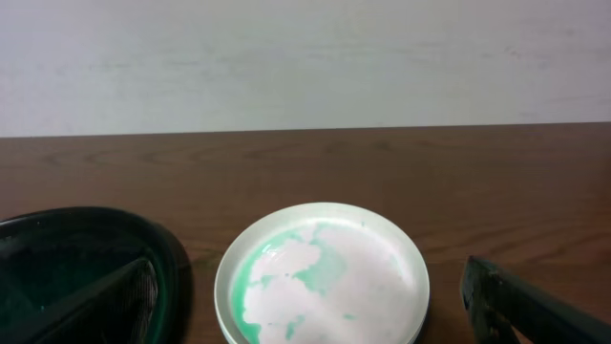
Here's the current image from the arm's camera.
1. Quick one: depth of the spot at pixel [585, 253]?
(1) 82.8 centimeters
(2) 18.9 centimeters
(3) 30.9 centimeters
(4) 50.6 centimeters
3
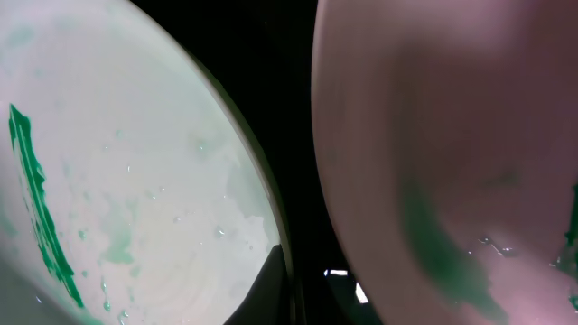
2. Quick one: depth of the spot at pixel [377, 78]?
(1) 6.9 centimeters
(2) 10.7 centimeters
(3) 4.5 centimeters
1
